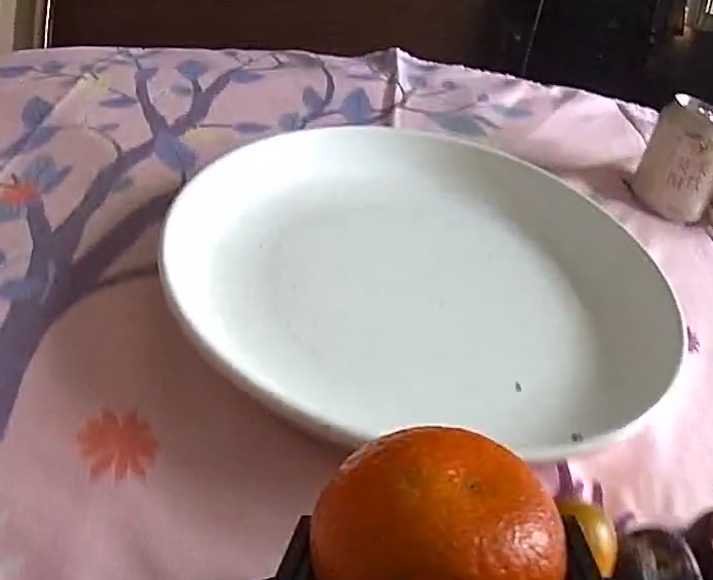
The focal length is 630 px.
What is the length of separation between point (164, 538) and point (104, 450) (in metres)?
0.045

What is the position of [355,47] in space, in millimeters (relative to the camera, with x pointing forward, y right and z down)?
(1111, -11, -449)

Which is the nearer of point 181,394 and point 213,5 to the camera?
point 181,394

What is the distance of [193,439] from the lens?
23.2 cm

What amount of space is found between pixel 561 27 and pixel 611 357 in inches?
36.81

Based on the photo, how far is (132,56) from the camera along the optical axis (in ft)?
1.676

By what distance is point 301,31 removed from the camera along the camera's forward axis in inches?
42.54

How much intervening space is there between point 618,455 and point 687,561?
0.067 m

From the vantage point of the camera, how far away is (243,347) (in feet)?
0.854

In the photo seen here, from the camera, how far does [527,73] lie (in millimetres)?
1087

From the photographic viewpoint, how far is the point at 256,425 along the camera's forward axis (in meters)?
0.242

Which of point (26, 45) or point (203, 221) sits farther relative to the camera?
point (26, 45)

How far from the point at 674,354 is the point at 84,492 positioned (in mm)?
258

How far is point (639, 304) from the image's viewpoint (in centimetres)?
31.2

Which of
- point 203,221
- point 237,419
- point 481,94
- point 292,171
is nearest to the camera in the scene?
point 237,419

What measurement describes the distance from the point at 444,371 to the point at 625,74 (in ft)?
3.414

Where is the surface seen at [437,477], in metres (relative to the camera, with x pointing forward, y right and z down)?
(0.095, 0.013, 0.029)

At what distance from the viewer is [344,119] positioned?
0.470 m

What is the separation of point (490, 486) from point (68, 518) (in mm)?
167

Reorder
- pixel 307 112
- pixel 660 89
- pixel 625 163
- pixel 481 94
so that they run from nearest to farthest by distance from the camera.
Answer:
pixel 307 112, pixel 625 163, pixel 481 94, pixel 660 89

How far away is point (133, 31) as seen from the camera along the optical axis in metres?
1.021

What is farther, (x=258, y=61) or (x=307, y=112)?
(x=258, y=61)

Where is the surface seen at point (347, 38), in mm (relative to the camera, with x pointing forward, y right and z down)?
(1099, -27, -464)
